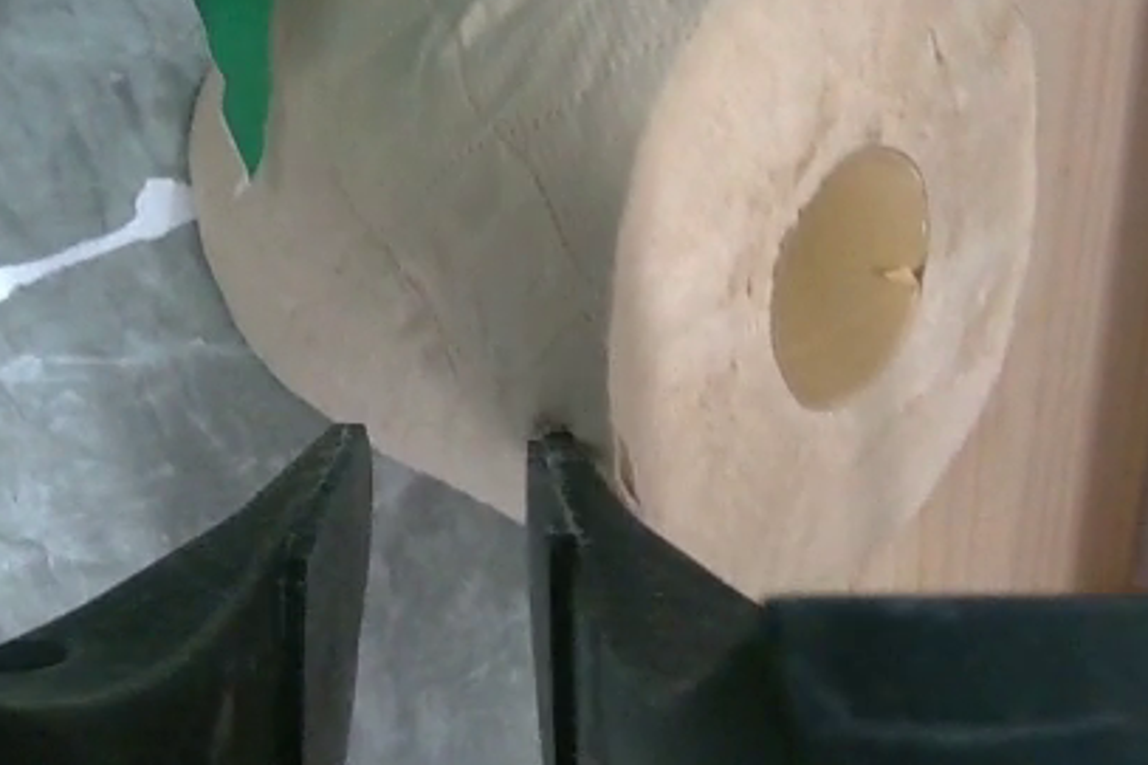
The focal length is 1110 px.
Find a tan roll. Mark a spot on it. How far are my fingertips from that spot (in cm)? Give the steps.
Where the fingertips would meet: at (469, 439), depth: about 14.9 cm
Tan roll: at (650, 165), depth: about 13.0 cm
Forward = object depth - fingertip depth = 13.0 - 14.9 = -1.9 cm
Right of the fingertips: about 2.2 cm
Down from the fingertips: about -3.4 cm
Straight-line distance = sqrt(forward^2 + right^2 + down^2) = sqrt((-1.9)^2 + 2.2^2 + (-3.4)^2) = 4.5 cm
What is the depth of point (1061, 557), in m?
0.376
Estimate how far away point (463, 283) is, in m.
0.152
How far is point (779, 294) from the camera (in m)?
0.154
